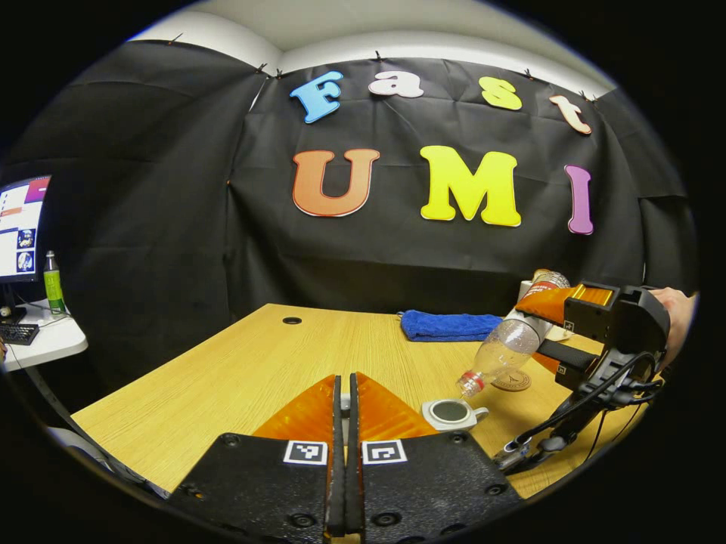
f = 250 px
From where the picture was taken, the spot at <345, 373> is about 36 centimeters away.
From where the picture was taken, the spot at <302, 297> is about 79 centimeters away.
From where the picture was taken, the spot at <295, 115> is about 79 centimeters away.
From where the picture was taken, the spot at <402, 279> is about 73 centimeters away.
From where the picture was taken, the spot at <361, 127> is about 75 centimeters away.
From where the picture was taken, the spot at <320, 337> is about 51 centimeters away.
